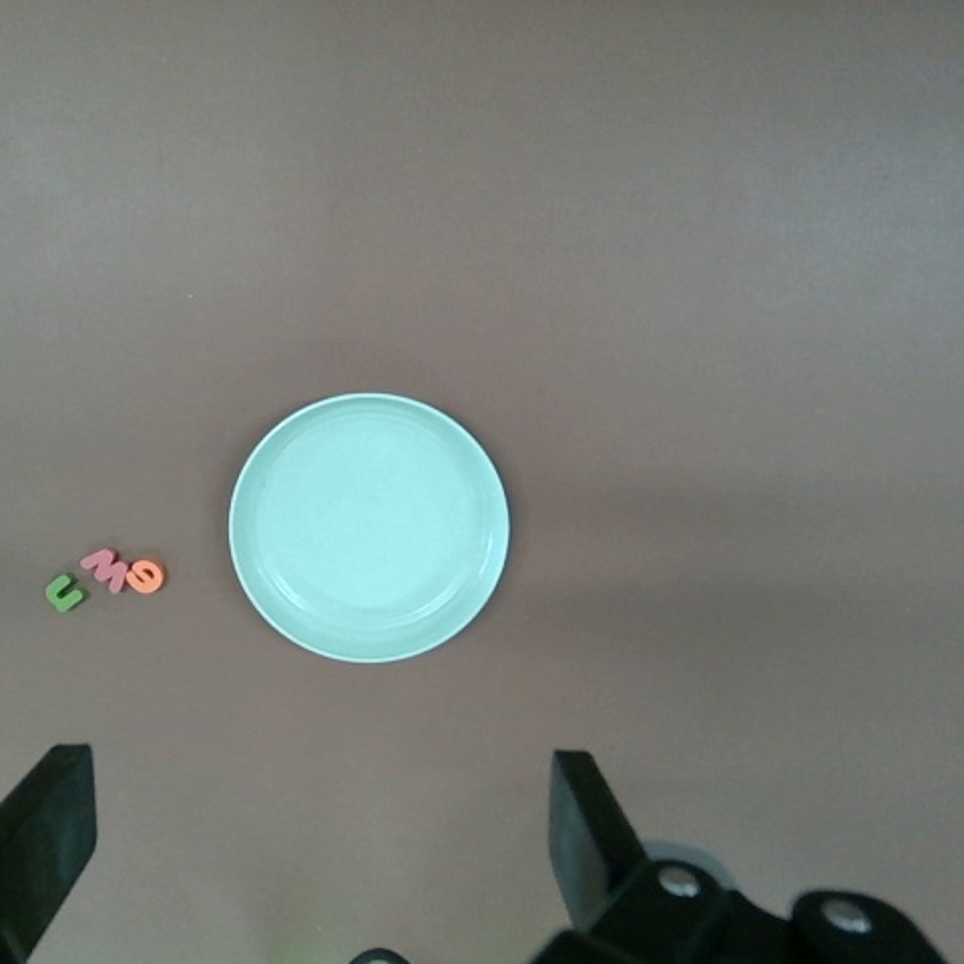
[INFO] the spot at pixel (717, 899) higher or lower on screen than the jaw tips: lower
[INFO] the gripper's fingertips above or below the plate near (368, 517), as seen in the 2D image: below
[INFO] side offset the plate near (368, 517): right: 0.6 cm
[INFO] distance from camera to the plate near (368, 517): 56.9 cm
